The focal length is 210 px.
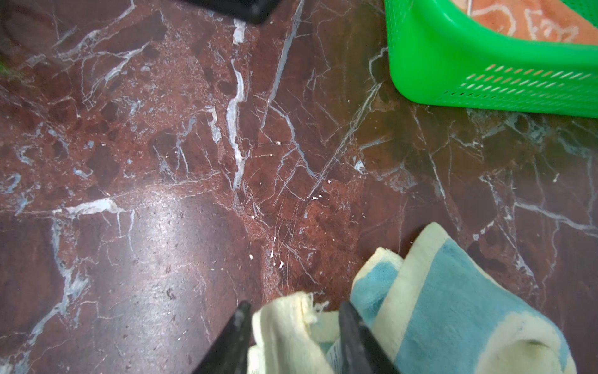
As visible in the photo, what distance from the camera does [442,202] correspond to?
20.5 centimetres

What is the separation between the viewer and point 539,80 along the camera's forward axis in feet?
0.552

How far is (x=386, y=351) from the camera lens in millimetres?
126

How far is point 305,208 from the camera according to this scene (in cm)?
19.0

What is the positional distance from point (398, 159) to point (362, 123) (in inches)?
1.88

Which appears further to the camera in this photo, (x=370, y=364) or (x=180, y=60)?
(x=180, y=60)

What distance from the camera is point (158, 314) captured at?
159mm

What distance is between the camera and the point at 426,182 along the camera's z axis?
208 millimetres

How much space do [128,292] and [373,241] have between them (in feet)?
0.660

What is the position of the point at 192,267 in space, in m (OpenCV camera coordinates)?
(-0.085, 0.061, 0.169)

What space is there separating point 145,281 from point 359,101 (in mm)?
243

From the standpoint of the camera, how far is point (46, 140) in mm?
180

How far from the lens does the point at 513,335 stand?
14.3 cm

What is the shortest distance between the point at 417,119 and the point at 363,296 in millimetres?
171

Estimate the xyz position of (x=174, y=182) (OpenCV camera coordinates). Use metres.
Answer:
(-0.108, -0.004, 0.183)

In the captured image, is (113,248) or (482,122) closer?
(113,248)

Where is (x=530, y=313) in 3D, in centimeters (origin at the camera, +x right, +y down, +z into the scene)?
(15.7, 8.0, 14.9)

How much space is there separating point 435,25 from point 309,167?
12.3 centimetres

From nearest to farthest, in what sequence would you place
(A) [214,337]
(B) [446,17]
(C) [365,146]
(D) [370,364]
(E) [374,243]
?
(D) [370,364] → (B) [446,17] → (A) [214,337] → (E) [374,243] → (C) [365,146]

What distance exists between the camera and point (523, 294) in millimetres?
193

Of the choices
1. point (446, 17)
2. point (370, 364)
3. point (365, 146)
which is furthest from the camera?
point (365, 146)

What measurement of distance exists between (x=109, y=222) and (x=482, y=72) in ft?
1.014

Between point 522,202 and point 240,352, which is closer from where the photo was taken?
point 240,352
